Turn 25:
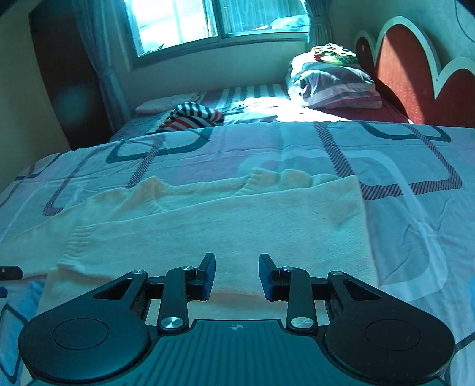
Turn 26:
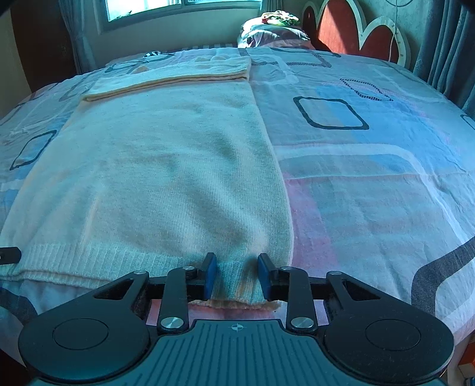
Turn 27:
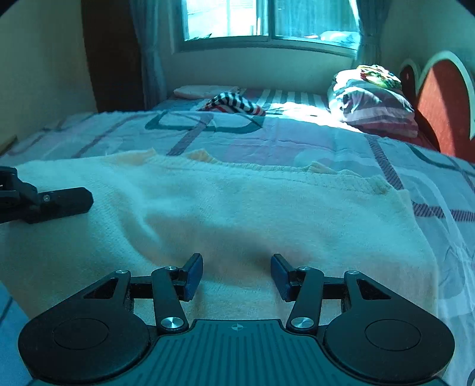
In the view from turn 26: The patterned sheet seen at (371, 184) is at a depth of 21.1 cm.
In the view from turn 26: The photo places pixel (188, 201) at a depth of 19.5 cm.
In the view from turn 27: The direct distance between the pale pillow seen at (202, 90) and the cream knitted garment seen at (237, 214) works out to 171.3 cm.
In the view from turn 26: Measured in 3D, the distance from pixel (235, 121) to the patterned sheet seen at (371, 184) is 18.7 cm.
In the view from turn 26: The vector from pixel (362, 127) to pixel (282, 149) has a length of 15.4 cm.
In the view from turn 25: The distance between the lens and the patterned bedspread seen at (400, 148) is 31.3 cm.
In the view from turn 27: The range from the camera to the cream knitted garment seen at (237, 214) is 19.2 cm.
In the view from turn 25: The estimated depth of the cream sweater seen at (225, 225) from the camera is 23.6 cm.
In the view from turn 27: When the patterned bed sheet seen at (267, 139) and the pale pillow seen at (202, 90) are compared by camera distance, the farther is the pale pillow.
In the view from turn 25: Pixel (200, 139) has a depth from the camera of 41.9 cm.
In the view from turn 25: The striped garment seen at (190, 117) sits 87.8 cm from the camera.
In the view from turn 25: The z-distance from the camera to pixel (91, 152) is 50.3 cm.
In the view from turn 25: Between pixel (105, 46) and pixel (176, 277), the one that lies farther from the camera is pixel (105, 46).
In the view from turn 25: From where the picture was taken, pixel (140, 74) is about 166.5 cm away.
